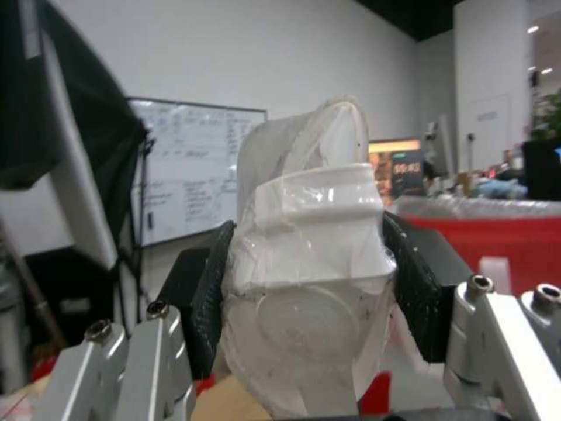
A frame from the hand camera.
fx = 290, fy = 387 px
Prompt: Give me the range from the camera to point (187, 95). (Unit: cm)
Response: 258.2

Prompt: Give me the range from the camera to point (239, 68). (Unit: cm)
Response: 299.0

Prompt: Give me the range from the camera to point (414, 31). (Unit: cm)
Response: 589.7

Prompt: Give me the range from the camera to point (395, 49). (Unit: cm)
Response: 549.4

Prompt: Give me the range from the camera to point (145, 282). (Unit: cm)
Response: 240.3

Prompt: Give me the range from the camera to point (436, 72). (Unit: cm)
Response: 553.7

